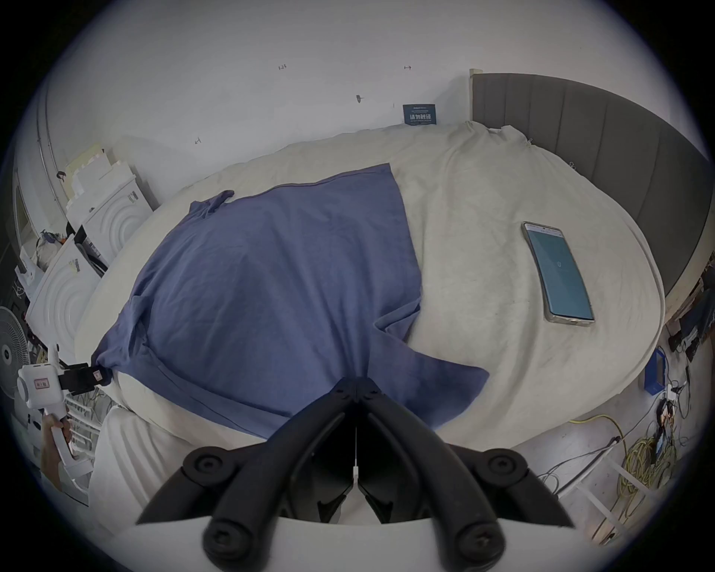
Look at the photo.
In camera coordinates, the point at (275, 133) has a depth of 893 mm.
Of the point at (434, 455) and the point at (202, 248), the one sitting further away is the point at (202, 248).
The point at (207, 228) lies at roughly 385 mm from the camera.
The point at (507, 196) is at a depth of 291 mm.
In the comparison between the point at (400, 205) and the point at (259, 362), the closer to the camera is the point at (259, 362).
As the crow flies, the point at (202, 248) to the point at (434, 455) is 454 mm.
